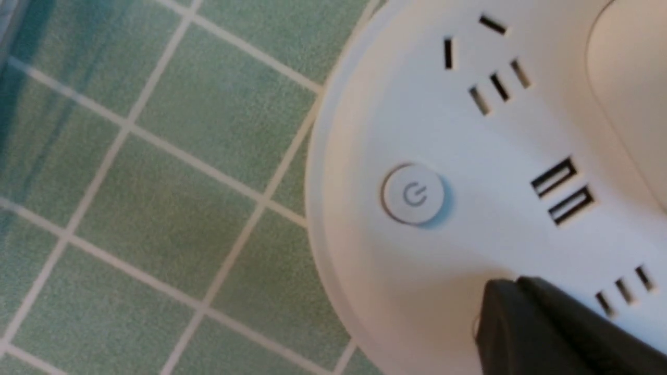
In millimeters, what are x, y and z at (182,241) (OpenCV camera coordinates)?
(-47, 16, 147)

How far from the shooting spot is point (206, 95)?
0.14 m

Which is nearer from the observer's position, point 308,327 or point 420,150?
point 420,150

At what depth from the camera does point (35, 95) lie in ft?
0.46

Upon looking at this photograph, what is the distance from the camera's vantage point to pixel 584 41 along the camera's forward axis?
0.12m

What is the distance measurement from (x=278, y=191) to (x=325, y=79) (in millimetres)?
38

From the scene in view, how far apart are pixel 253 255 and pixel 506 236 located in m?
0.07

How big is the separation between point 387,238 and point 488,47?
5.3 cm

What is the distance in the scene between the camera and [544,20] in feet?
0.39

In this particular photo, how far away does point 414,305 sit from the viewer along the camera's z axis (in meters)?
0.12

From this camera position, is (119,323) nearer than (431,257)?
No

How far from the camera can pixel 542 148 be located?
4.71 inches

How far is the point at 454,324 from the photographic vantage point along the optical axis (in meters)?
0.12

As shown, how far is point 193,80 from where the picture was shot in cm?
14.4

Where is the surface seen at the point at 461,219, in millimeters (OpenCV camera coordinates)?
(33, 7, 119)

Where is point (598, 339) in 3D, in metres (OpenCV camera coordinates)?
(0.051, 0.028, 0.091)

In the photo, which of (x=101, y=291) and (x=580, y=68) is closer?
(x=580, y=68)

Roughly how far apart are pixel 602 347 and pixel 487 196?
1.70 inches

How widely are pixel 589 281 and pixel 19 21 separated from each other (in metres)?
0.18

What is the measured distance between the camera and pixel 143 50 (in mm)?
142

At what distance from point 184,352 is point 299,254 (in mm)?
48
